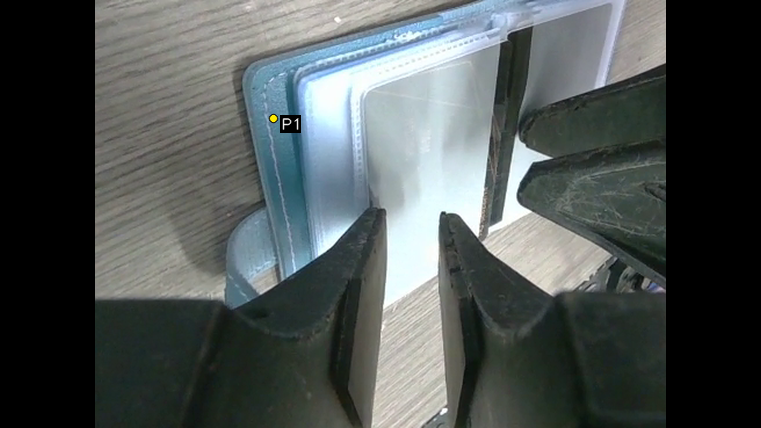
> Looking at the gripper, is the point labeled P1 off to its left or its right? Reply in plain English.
Left for the point labeled P1.
